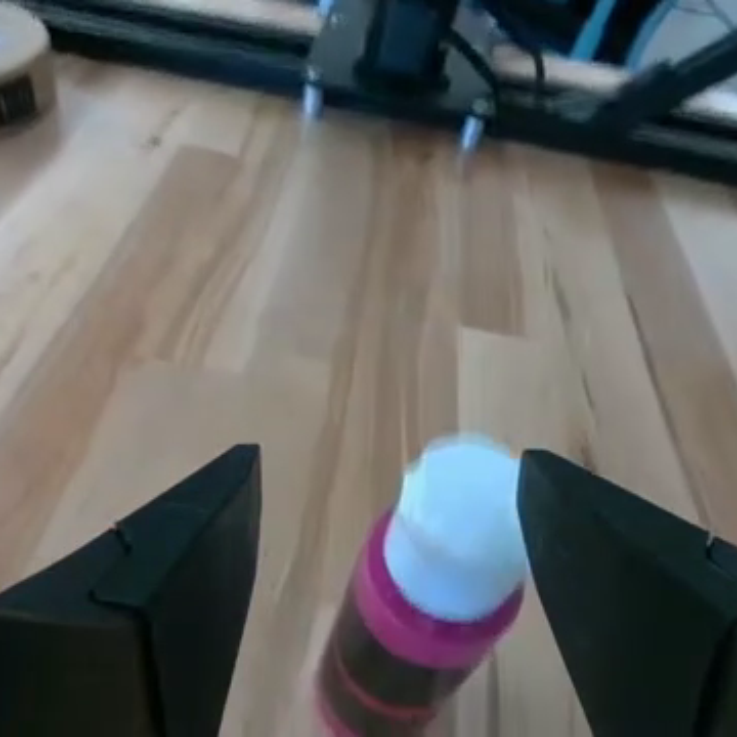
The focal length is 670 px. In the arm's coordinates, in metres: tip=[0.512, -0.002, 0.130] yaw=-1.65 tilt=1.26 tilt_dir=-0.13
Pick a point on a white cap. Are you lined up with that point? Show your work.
White cap: at (455, 545)
Spot straight below the gripper: (358, 611)
Error right in the picture ≈ 0.012 m
Error up in the picture ≈ -0.002 m
Picture right, in the arm's axes = (cos(yaw), sin(yaw)) = (cos(-1.65), sin(-1.65)) = (-0.079, -0.997)
Picture up, in the arm's axes = (-sin(yaw), cos(yaw)) = (0.997, -0.079)
Move = error right × picture right + error up × picture up = 0.012 × (-0.079, -0.997) + (-0.002) × (0.997, -0.079) = (-0.003, -0.012) m
Goal = tip + move = (0.512, -0.002) + (-0.003, -0.012) = (0.509, -0.014) m
Length of the move = √((-0.003)² + (-0.012)²) = 0.012 m
Lined up (within 0.02 m)? 0.012 < 0.02, so yes
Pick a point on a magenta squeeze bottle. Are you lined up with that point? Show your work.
Magenta squeeze bottle: at (437, 586)
Spot straight below the gripper: (358, 611)
Error right in the picture ≈ 0.012 m
Error up in the picture ≈ -0.003 m
Picture right, in the arm's axes = (cos(yaw), sin(yaw)) = (cos(-1.65), sin(-1.65)) = (-0.079, -0.997)
Picture up, in the arm's axes = (-sin(yaw), cos(yaw)) = (0.997, -0.079)
Move = error right × picture right + error up × picture up = 0.012 × (-0.079, -0.997) + (-0.003) × (0.997, -0.079) = (-0.004, -0.012) m
Goal = tip + move = (0.512, -0.002) + (-0.004, -0.012) = (0.508, -0.014) m
Length of the move = √((-0.004)² + (-0.012)²) = 0.013 m
Lined up (within 0.02 m)? 0.013 < 0.02, so yes
